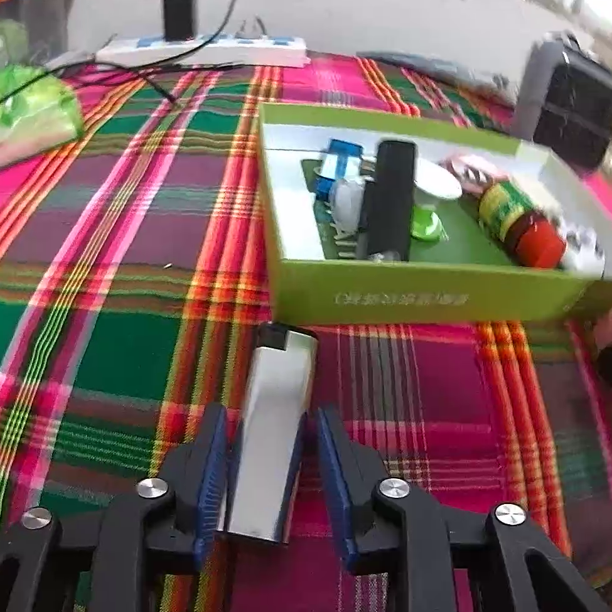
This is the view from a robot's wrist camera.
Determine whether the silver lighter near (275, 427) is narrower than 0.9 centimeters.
no
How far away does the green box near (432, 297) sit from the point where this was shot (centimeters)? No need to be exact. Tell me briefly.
The green box near (432, 297) appears at a camera distance of 14 centimeters.
